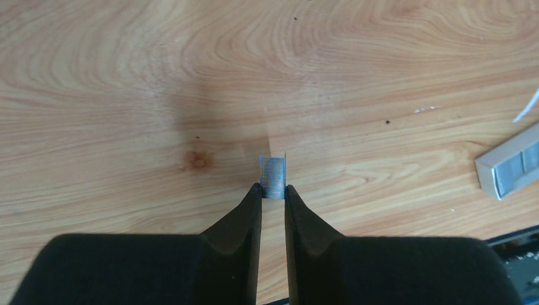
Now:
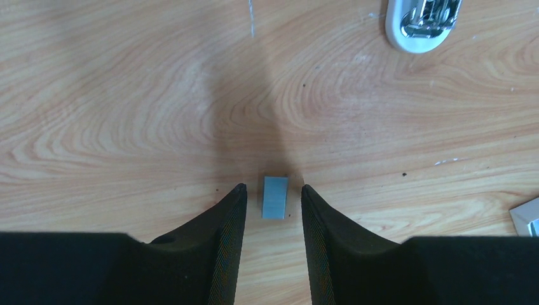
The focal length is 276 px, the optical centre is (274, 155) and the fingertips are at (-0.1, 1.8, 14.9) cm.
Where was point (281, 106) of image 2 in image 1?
[271, 41]
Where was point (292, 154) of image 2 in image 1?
[280, 97]
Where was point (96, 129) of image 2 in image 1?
[48, 56]
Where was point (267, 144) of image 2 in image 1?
[255, 84]
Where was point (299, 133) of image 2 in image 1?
[289, 73]
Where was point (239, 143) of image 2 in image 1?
[225, 82]
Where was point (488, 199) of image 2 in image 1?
[457, 149]
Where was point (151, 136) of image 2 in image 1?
[121, 69]
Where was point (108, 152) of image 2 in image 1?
[64, 88]
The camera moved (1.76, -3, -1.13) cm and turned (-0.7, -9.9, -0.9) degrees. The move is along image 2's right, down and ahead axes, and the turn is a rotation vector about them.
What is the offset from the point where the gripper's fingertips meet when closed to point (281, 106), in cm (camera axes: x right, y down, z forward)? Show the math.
Match in image 1: (271, 41)
Lens distortion: small
With the camera's turn undone = (271, 41) rotated by (0.7, 9.9, 0.9) degrees = (321, 36)
Parallax in y = 36 - 106 = -70 px
Pixels from centre = 36 - 155 = -119 px
Depth = (focal length × move down - pixels from centre × move ahead) / parallax = (276 × (-3) - (-119) × (-1.13)) / (-70) = (-828 - 134.47) / (-70) = -962.47 / (-70) = 13.7 cm
Right of the camera = (x - centre x) × depth / focal length = (281 - 274) × 13.7 / 276 = 0.3 cm
Down from the camera = (y - centre y) × depth / focal length = (106 - 155) × 13.7 / 276 = -2.4 cm
Offset = (right, down, depth) - fingertips = (0.3, -2.4, 13.7) - (-0.1, 1.8, 14.9) = (0.4, -4.2, -1.2) cm
If I closed now, would that point be between the fingertips? no
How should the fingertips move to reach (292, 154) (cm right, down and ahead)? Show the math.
Match in image 1: (280, 97)
Lens distortion: small
With the camera's turn undone = (280, 97) rotated by (0.7, 9.9, 0.9) degrees = (329, 93)
Parallax in y = 93 - 154 = -61 px
Pixels from centre = 93 - 155 = -62 px
Depth = (focal length × move down - pixels from centre × move ahead) / parallax = (276 × (-3) - (-62) × (-1.13)) / (-61) = (-828 - 70.06) / (-61) = -898.06 / (-61) = 14.7 cm
Right of the camera = (x - centre x) × depth / focal length = (292 - 274) × 14.7 / 276 = 1.0 cm
Down from the camera = (y - centre y) × depth / focal length = (154 - 155) × 14.7 / 276 = -0.1 cm
Offset = (right, down, depth) - fingertips = (1.0, -0.1, 14.7) - (-0.1, 1.8, 14.9) = (1.1, -1.9, -0.2) cm
If I closed now, would that point be between the fingertips? maybe
